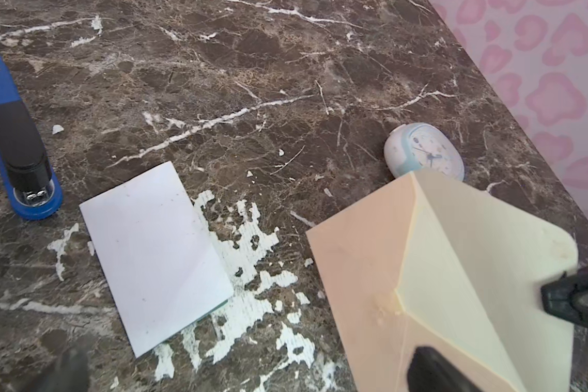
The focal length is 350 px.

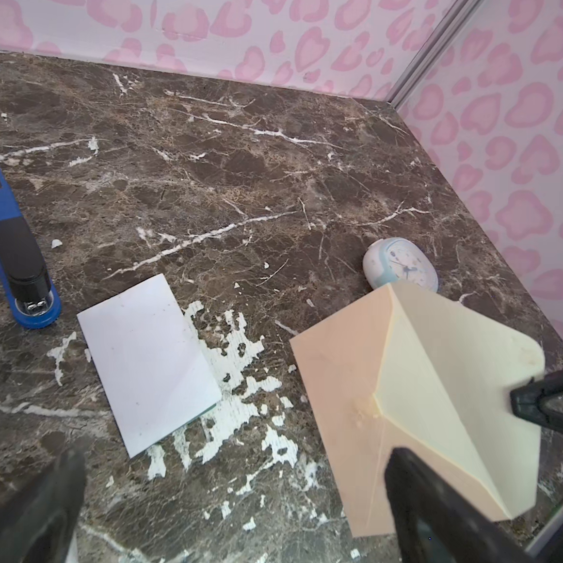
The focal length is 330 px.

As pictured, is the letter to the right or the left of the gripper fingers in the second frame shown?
left

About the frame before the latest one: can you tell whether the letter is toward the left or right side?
left

